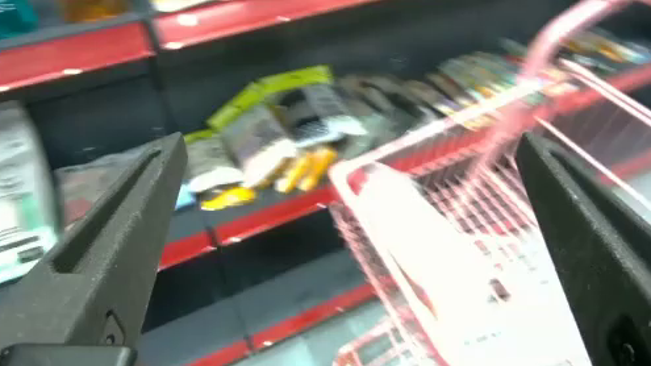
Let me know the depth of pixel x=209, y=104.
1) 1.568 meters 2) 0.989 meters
2
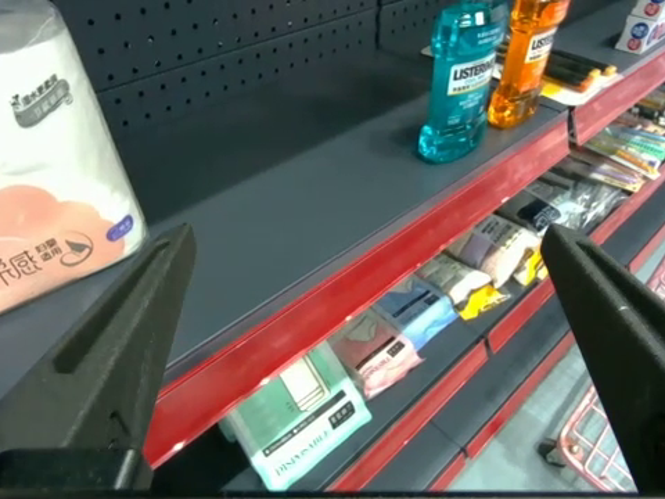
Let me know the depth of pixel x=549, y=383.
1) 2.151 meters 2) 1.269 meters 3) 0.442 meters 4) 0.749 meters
2
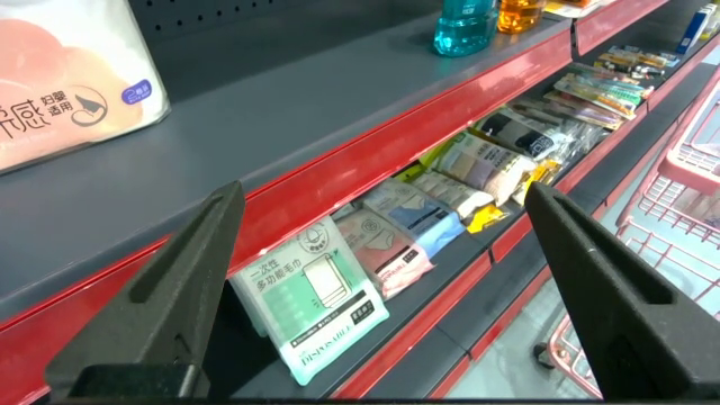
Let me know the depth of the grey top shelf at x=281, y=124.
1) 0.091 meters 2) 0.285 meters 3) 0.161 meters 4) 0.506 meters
2
